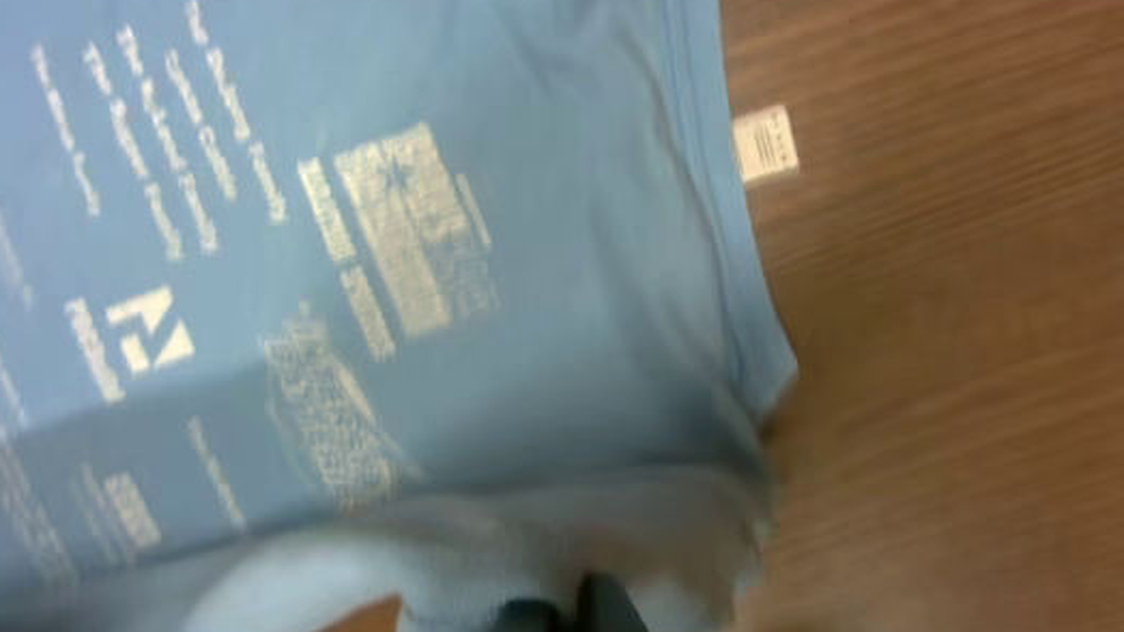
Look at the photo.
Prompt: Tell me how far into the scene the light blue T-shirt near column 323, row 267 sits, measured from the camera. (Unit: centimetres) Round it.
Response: 34 centimetres.

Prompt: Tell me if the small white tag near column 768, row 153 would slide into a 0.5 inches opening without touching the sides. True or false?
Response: False.

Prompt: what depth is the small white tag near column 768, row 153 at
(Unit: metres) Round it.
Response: 0.29 metres.

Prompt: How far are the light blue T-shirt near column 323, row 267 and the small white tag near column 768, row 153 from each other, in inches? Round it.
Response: 8 inches.

